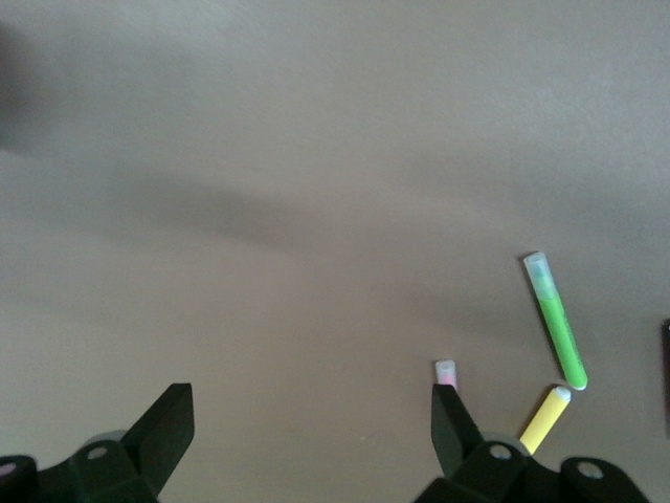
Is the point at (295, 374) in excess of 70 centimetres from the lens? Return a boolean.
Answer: False
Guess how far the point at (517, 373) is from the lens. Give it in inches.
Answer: 14.0 inches
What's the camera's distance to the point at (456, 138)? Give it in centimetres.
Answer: 28.4 centimetres
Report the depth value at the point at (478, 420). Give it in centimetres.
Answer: 37.8 centimetres
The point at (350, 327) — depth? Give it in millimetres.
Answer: 352 millimetres
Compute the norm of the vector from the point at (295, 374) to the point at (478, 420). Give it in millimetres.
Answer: 177 millimetres
